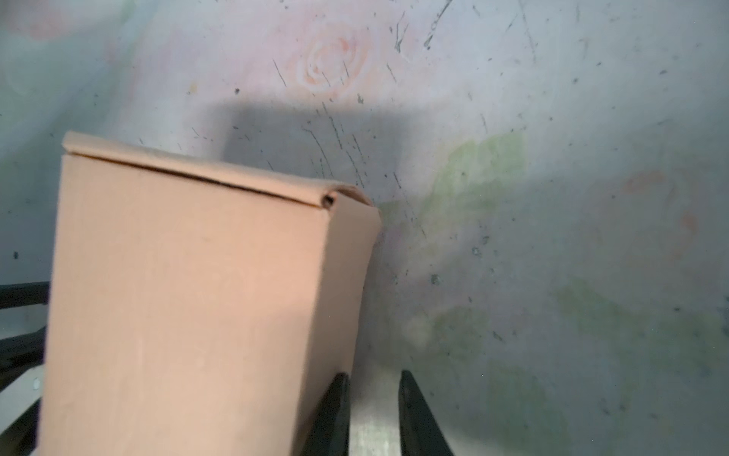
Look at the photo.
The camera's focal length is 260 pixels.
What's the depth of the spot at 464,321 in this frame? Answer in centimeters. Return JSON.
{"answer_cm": 10.7}

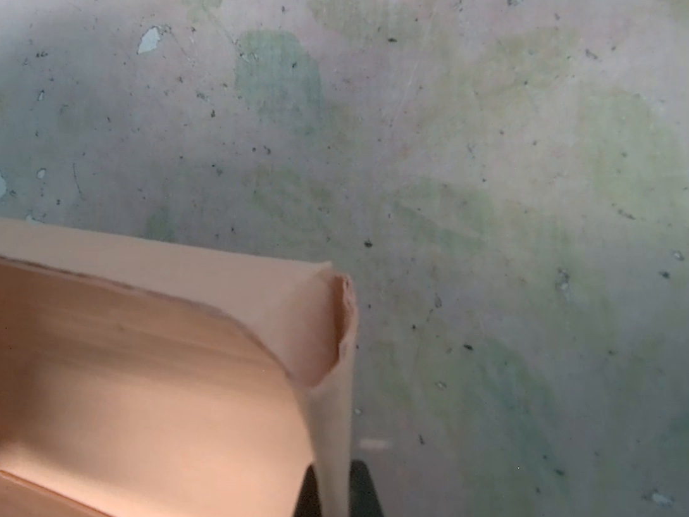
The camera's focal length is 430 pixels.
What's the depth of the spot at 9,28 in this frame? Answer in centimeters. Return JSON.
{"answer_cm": 20.4}

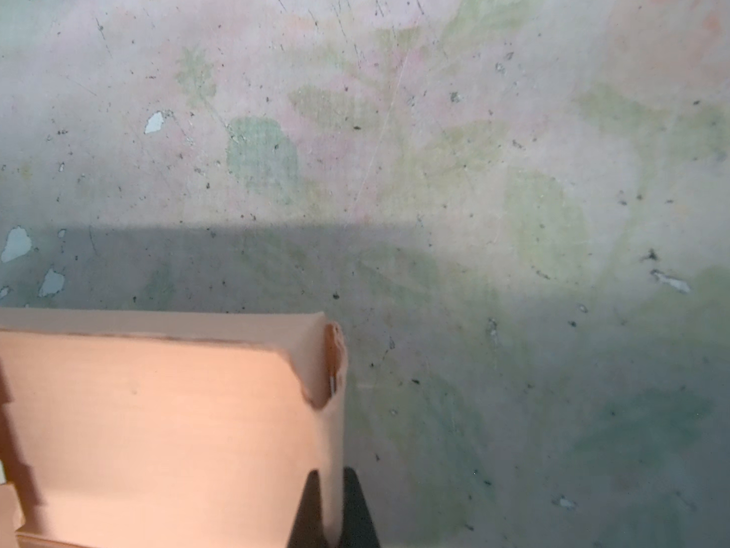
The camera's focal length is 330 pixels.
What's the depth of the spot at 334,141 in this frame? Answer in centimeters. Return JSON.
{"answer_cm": 15.3}

